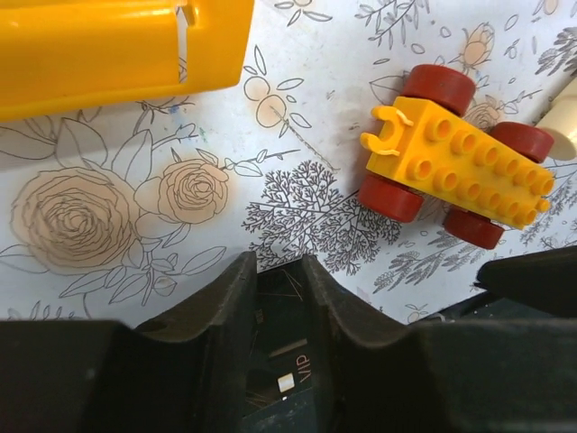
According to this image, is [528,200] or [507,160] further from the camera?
[528,200]

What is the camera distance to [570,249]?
124 mm

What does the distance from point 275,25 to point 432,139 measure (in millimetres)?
71

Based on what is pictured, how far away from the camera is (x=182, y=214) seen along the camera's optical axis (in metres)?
0.137

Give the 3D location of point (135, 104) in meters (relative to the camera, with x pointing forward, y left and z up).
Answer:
(0.117, 0.049, 0.038)

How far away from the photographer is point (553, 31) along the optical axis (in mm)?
175

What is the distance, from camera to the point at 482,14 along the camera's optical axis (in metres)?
0.156

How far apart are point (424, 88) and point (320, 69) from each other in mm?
41

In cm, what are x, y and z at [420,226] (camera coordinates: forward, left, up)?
(19.1, -7.5, -0.4)

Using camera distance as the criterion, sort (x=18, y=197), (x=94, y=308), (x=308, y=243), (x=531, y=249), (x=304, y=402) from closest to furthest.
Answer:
(x=18, y=197) < (x=94, y=308) < (x=308, y=243) < (x=304, y=402) < (x=531, y=249)

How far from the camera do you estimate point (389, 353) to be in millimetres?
43

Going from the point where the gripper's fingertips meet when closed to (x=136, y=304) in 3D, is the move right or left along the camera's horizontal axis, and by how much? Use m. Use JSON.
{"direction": "left", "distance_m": 0.058}

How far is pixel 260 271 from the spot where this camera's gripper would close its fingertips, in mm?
15

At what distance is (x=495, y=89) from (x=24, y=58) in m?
0.193

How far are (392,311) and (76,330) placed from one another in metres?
0.199

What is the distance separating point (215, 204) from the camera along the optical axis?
0.462 ft

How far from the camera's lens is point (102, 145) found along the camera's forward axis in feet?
0.387

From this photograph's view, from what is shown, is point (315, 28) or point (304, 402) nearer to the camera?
point (315, 28)

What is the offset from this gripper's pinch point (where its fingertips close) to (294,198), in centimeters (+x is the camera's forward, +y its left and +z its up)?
(0.4, -0.7, 2.7)

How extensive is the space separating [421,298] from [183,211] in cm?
15.4

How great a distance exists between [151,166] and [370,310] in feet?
0.293

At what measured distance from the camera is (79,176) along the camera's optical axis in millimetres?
119

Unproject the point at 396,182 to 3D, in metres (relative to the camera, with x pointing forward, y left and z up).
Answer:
(0.147, -0.048, 0.015)

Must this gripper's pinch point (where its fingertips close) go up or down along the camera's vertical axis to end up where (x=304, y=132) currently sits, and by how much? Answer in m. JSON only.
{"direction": "up", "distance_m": 0.054}

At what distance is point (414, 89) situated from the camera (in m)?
0.139

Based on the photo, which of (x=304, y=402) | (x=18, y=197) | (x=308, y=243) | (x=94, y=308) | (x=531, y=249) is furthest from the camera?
(x=531, y=249)
